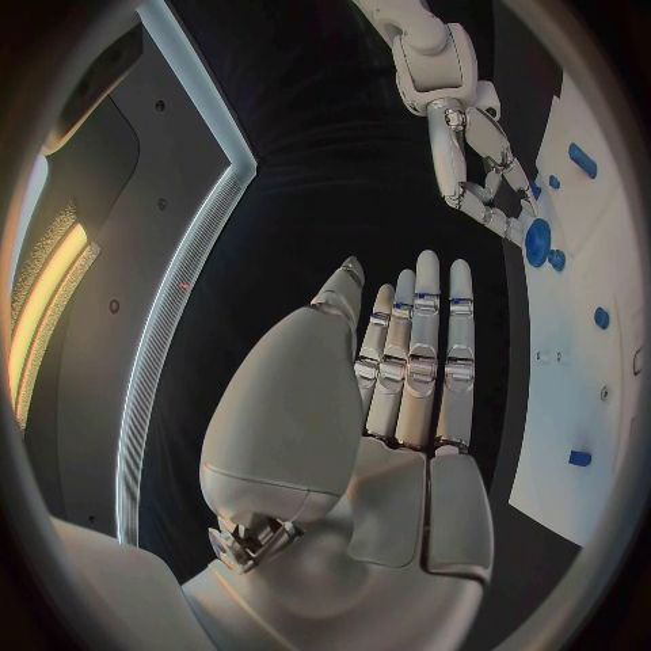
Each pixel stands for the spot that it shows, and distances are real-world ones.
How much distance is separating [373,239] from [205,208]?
4.060ft

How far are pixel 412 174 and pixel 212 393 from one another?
141.7 centimetres

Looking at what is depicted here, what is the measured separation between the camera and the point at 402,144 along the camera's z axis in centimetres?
87.1

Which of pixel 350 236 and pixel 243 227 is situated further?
pixel 243 227

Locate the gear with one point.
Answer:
(539, 243)

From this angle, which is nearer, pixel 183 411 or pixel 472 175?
pixel 472 175

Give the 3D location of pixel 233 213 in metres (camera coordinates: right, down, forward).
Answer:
(-0.753, -0.724, 1.278)

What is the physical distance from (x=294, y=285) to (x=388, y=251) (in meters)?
0.435

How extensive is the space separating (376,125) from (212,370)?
5.048 ft

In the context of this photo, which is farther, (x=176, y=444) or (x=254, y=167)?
(x=254, y=167)

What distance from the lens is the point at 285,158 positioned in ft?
4.055

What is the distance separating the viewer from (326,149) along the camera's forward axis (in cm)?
106.1

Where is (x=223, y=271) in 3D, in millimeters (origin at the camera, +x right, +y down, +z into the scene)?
(-686, -286, 1087)

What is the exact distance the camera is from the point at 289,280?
86.8 cm

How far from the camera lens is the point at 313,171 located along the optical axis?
1.079 metres

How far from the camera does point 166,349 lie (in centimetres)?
108.5

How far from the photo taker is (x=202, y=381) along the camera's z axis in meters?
0.885

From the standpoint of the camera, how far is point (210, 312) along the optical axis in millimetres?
1014
